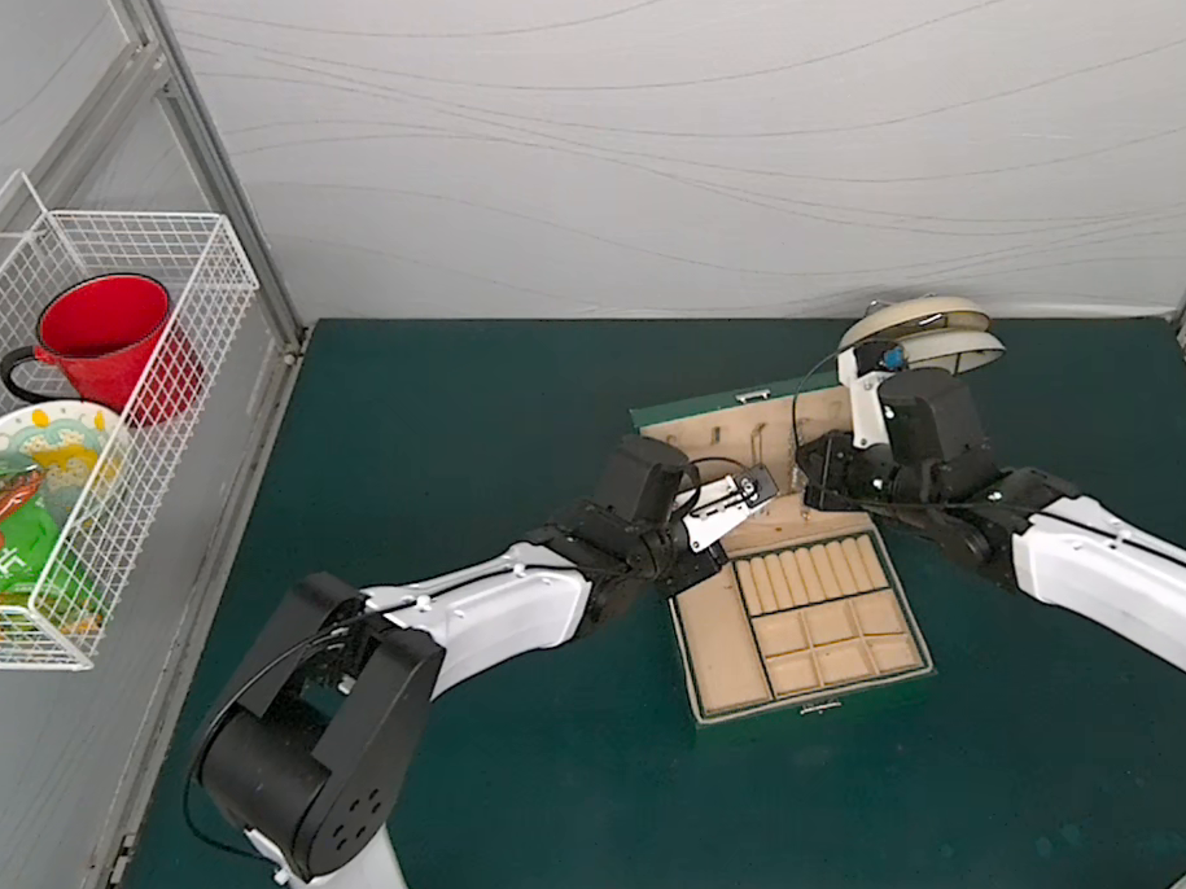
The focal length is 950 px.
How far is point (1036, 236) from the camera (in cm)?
118.5
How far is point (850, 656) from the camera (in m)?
0.907
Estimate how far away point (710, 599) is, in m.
0.927
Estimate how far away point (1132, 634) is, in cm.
56.6
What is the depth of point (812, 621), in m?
0.916
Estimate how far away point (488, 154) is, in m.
1.072
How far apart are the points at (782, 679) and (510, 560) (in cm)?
34.5
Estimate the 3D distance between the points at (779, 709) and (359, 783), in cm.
45.6
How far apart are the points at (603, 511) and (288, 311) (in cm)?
70.3
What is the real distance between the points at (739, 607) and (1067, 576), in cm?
38.9
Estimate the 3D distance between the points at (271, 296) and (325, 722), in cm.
82.3
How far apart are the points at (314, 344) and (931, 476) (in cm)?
86.7
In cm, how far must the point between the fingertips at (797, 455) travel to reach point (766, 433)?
4.4
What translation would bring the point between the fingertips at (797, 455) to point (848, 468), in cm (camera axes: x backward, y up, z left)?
10.0, -0.6, -3.2
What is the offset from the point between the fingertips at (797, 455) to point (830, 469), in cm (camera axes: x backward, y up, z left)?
10.8, -0.7, -1.6
